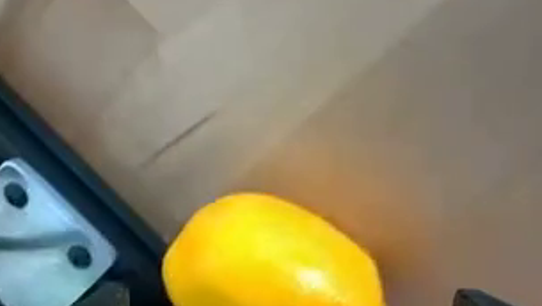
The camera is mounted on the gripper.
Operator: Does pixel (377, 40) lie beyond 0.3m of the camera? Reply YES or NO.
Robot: NO.
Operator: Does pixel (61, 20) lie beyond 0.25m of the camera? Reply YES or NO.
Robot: NO.
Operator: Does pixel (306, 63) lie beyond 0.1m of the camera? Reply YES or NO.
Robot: YES.
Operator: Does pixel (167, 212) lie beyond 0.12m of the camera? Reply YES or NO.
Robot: YES.
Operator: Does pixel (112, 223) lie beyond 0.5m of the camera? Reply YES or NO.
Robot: NO.
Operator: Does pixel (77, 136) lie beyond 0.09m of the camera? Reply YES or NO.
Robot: YES.
